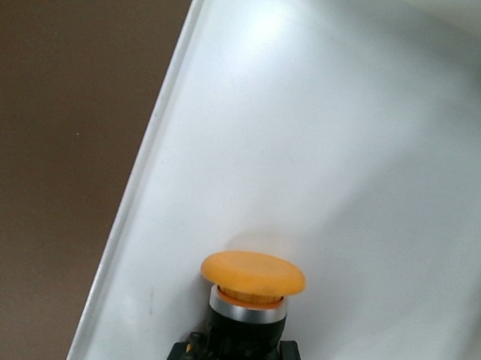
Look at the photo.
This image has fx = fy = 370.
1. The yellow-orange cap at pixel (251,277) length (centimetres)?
3.7 cm
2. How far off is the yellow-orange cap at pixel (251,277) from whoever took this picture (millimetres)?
122 mm
